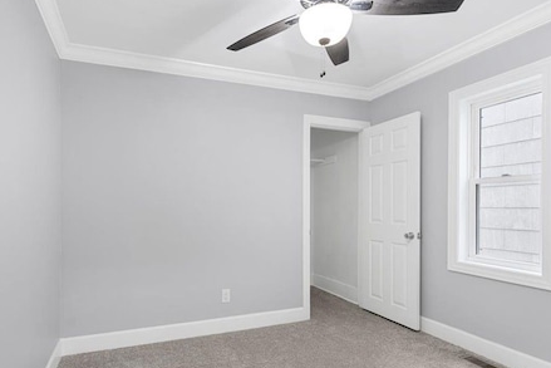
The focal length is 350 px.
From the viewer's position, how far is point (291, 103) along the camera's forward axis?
384 centimetres

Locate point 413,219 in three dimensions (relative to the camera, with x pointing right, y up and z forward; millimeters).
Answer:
(1336, -354, 3567)

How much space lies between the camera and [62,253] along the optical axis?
9.02 ft

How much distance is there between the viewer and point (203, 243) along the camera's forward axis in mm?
3306

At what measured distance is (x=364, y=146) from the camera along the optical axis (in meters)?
4.20

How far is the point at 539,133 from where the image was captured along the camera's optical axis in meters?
2.86

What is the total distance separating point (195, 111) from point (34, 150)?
161 cm

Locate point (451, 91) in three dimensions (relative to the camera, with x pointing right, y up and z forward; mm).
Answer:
(1559, 825, 3360)

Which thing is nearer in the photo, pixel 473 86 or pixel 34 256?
pixel 34 256

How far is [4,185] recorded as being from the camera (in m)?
1.45

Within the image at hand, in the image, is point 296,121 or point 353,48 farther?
point 296,121

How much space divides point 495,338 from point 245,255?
2.19m

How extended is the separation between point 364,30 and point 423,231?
77.1 inches

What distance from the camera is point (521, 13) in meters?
2.73

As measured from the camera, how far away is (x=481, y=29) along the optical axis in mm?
2934

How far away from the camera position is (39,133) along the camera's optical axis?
6.85 feet

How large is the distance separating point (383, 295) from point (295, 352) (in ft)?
4.59

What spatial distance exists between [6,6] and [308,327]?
338 cm

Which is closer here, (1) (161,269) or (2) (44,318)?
(2) (44,318)

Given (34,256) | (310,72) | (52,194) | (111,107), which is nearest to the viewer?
(34,256)

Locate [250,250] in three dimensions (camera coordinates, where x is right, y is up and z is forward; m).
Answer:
(-0.27, -0.68, 3.51)

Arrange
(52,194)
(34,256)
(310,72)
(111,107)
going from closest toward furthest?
(34,256) < (52,194) < (111,107) < (310,72)

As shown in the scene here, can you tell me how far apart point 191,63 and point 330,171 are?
8.40ft
